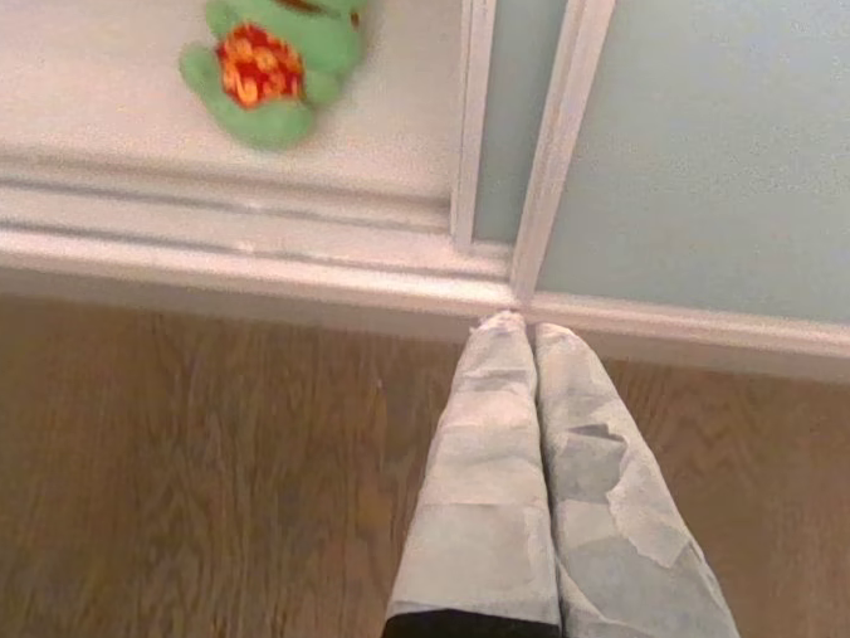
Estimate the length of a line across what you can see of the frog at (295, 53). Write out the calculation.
True size ~ 12.7 cm
Endpoints: (204, 8), (346, 79)
Size in the image = sqrt((346 - 204)**2 + (79 - 8)**2) = 159 px
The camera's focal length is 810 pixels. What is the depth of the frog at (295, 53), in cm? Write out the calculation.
Distance = focal length * true size / size in the image = 810 * 12.7 / 159 = 64.7 cm
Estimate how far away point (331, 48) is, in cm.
67.1
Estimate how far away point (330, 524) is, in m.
0.671
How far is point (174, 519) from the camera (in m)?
0.667
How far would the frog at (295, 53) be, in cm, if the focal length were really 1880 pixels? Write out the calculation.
Distance = focal length * true size / size in the image = 1880 * 12.7 / 159 = 150.2 cm
